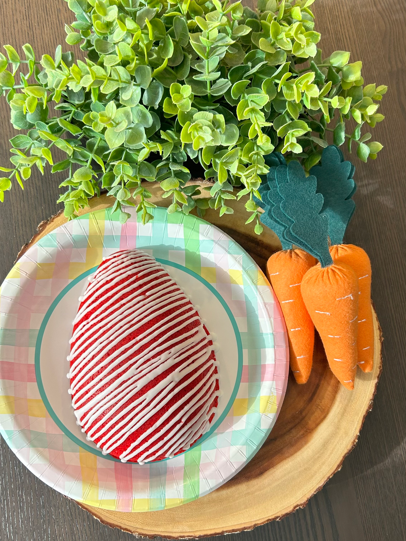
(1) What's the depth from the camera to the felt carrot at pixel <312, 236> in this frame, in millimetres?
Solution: 395 millimetres
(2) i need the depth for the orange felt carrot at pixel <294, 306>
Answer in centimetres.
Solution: 41.5 centimetres
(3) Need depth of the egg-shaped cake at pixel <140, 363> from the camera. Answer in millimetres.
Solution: 379 millimetres
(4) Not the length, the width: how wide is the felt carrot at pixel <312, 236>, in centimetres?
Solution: 4.3 centimetres
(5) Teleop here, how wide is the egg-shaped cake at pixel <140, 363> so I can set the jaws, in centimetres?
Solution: 11.0 centimetres
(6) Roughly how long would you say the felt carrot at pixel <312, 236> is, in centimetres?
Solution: 17.6 centimetres
